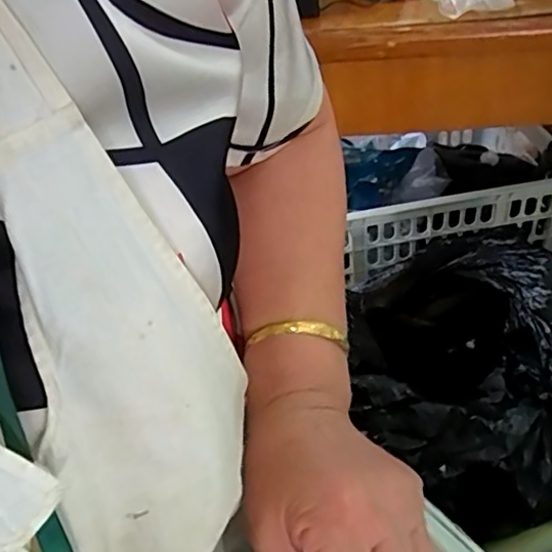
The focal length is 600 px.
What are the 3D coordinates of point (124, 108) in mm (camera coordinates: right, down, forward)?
(-47, -53, 193)

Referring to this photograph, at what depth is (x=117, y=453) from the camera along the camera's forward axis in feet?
0.723

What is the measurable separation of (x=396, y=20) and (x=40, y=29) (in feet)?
1.572

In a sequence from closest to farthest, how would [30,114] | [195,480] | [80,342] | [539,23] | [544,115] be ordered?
[30,114], [80,342], [195,480], [539,23], [544,115]

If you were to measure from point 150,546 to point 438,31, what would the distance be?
504 mm

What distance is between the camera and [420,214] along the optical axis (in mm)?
881

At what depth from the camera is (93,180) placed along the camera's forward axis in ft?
0.590

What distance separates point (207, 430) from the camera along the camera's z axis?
0.227 m

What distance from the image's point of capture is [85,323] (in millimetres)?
188

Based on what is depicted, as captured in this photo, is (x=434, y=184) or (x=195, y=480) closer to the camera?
(x=195, y=480)

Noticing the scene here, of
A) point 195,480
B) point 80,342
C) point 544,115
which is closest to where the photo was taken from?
point 80,342

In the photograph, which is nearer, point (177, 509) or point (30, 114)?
point (30, 114)

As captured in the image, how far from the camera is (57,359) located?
0.194m

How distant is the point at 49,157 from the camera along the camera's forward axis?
170 millimetres

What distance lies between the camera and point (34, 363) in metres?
0.193

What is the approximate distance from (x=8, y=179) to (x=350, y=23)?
1.578 ft

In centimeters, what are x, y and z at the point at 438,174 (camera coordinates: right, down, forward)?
(26.0, -16.2, 94.5)

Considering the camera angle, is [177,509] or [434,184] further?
[434,184]

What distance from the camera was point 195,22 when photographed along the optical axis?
0.207 metres

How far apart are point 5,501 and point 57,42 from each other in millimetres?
131

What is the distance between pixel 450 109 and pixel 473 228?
0.337m

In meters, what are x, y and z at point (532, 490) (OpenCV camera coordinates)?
(0.251, 0.210, 0.576)

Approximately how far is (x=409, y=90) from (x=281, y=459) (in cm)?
44.2
